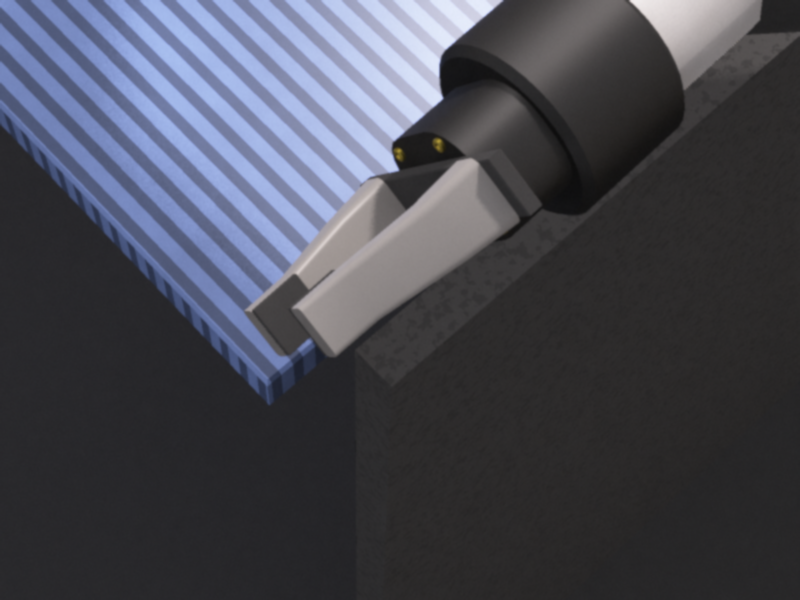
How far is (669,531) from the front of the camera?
156.7 centimetres

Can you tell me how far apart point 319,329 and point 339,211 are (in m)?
0.086

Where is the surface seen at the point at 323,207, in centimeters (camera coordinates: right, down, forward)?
(-3.8, -4.6, 99.3)

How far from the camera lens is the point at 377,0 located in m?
1.040

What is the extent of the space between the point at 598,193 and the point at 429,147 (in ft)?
0.194

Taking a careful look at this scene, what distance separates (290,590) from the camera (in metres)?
1.543

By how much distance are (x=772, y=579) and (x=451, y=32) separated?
681mm

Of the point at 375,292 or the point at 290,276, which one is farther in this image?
the point at 290,276

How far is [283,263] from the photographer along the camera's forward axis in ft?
3.216

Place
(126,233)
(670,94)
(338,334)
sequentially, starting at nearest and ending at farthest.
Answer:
(338,334) → (670,94) → (126,233)

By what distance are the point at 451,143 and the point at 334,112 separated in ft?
1.219

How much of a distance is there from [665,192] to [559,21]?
0.190 m

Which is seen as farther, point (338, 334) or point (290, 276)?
point (290, 276)

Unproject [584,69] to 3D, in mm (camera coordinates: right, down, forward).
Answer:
(60, -75, 655)

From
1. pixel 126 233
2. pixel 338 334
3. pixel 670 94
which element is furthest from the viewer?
pixel 126 233

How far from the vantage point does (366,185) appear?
2.311 feet

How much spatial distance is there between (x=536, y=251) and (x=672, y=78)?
12.0 centimetres

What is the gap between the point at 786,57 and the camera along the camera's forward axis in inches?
32.26

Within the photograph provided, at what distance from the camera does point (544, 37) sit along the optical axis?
658mm

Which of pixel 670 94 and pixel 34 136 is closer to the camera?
pixel 670 94

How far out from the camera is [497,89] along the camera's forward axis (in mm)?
658

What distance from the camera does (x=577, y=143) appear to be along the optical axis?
0.654m

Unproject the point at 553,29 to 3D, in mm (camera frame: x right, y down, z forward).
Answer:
(50, -89, 659)
